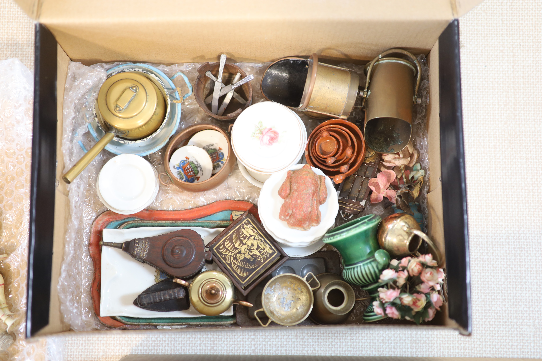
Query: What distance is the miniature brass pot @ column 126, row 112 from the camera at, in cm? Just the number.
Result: 30.5
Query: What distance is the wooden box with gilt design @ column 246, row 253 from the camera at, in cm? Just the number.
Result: 31.3
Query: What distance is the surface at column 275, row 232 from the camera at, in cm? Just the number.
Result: 30.9
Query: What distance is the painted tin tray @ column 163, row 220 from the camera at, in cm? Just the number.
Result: 34.1
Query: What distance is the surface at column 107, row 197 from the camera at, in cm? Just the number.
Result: 33.2
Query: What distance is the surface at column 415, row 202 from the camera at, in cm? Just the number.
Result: 32.1
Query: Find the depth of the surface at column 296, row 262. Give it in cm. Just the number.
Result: 32.6
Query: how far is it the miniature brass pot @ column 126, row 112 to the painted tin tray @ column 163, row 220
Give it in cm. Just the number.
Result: 8.5
